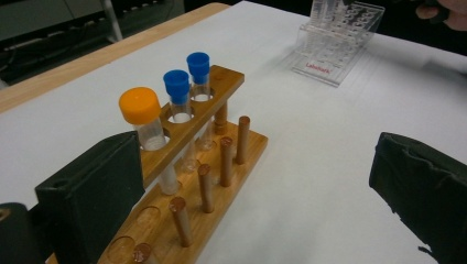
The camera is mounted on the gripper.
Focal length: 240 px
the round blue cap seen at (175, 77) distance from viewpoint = 154 mm.
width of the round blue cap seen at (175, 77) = 15 mm.
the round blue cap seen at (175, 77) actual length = 22 mm.
